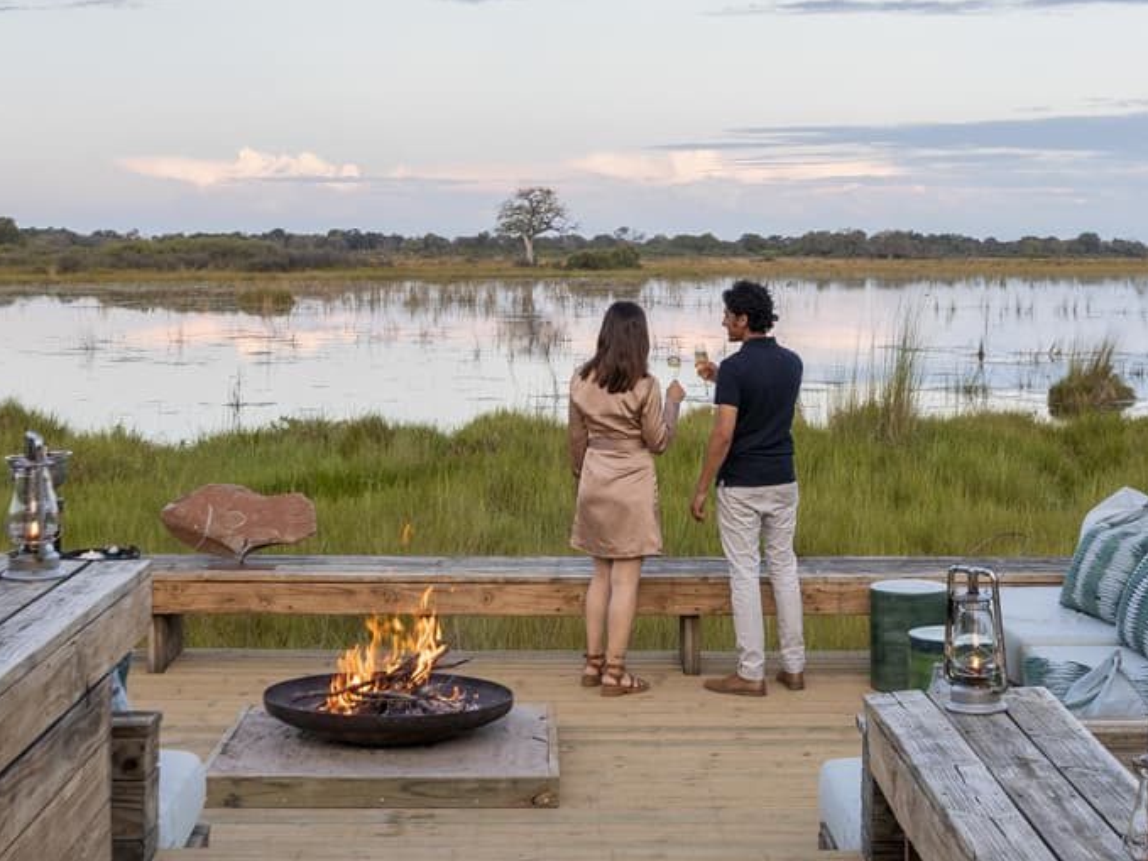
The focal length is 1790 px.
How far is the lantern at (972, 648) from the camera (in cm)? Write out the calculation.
Endpoints: (973, 565), (972, 713)
Real size ≈ 32.6 cm
Apparent size = √((973 - 972)² + (713 - 565)²) = 148 px
Distance = focal length · real size / apparent size = 1790 · 32.6 / 148 = 394.3 cm
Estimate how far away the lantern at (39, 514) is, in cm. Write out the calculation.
Endpoints: (36, 431), (34, 579)
Real size ≈ 34.8 cm
Apparent size = √((36 - 34)² + (579 - 431)²) = 148 px
Distance = focal length · real size / apparent size = 1790 · 34.8 / 148 = 420.9 cm
